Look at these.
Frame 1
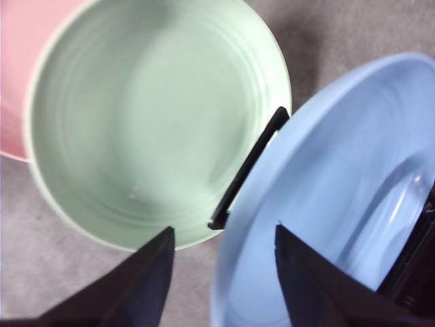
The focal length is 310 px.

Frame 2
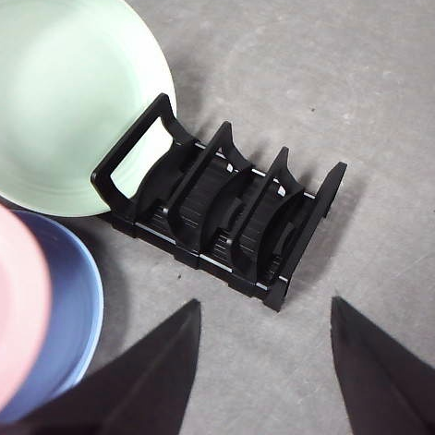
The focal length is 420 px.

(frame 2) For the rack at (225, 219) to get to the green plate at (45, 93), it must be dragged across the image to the left.
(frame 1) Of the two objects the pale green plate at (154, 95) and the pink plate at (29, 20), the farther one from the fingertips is the pink plate.
